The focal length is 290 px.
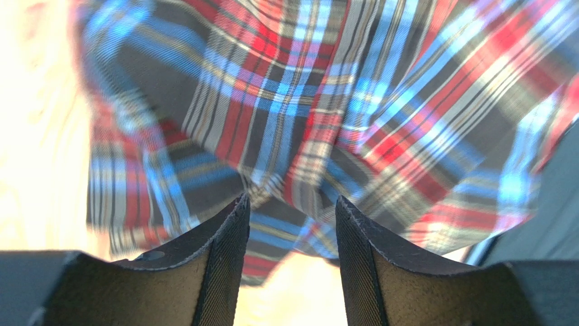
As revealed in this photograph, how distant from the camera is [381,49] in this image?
0.20 m

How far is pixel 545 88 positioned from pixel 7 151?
0.41m

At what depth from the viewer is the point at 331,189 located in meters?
0.19

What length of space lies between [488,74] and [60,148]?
0.32m

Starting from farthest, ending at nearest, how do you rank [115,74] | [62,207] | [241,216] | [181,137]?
[62,207], [181,137], [115,74], [241,216]

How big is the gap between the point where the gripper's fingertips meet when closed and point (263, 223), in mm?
86

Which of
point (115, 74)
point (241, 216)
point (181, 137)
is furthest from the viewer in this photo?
point (181, 137)

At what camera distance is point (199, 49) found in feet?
0.61

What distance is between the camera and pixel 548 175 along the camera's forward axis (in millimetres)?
254

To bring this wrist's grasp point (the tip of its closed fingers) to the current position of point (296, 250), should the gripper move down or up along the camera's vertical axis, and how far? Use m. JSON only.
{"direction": "down", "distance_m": 0.052}

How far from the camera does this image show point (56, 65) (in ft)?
0.64

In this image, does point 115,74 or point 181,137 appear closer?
point 115,74

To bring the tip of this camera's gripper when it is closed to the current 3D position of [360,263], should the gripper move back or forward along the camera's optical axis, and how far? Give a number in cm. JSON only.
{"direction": "back", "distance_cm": 5.8}

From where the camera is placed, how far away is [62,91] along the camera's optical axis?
20.0cm

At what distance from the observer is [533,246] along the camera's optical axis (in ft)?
0.91

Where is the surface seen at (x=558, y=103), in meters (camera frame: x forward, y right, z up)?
(0.233, 0.213, 0.050)

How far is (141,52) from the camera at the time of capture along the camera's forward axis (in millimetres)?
170

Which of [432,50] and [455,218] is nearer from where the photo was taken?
[432,50]

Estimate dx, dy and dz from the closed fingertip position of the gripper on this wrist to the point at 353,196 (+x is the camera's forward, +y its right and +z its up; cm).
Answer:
(5.0, 4.2, -0.2)

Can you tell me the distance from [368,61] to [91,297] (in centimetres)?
20.4

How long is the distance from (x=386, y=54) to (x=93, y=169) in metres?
0.22

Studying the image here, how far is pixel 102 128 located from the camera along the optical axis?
20.4 centimetres

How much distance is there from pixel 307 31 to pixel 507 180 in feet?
0.69

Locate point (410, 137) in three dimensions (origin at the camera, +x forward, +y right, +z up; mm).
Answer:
(231, 92, 22)

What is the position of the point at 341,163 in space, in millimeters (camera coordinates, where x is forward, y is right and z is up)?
(202, 33, 2)

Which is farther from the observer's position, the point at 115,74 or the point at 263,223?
the point at 263,223

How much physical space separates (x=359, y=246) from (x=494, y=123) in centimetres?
20.8
